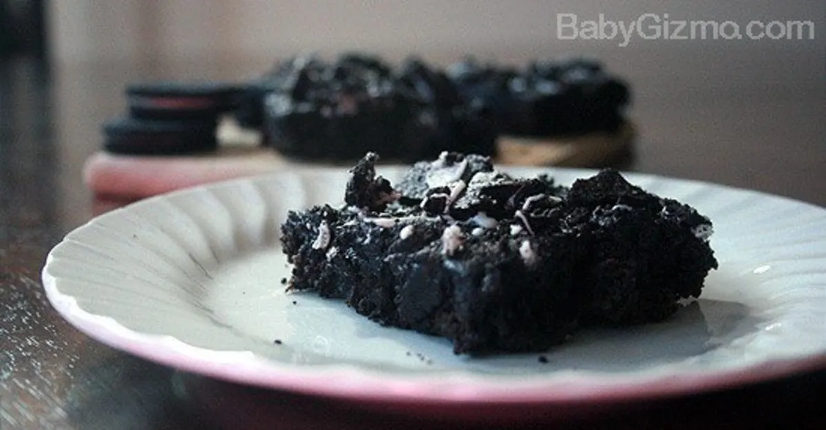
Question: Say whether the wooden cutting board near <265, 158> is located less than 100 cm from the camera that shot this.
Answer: yep

